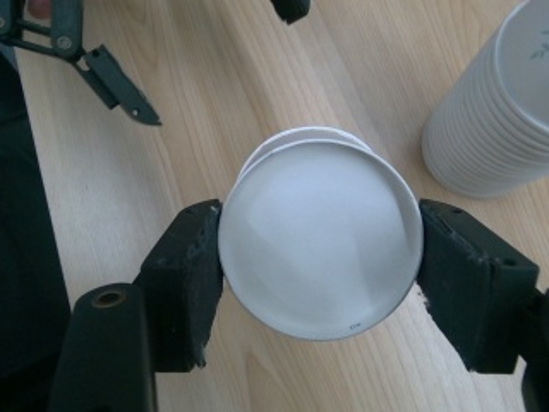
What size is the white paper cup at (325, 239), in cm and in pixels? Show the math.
Real span: about 4.9 cm
Edges: (218, 239), (421, 239)
Span in pixels = 421 - 218 = 203 px
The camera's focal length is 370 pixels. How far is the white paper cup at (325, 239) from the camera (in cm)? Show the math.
Distance = focal length * real span / span in pixels = 370 * 4.9 / 203 = 8.9 cm
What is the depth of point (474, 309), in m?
0.072
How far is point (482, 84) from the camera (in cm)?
16.8
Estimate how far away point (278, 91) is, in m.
0.266
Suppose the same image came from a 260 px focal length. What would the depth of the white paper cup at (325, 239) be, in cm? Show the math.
Distance = focal length * real span / span in pixels = 260 * 4.9 / 203 = 6.3 cm
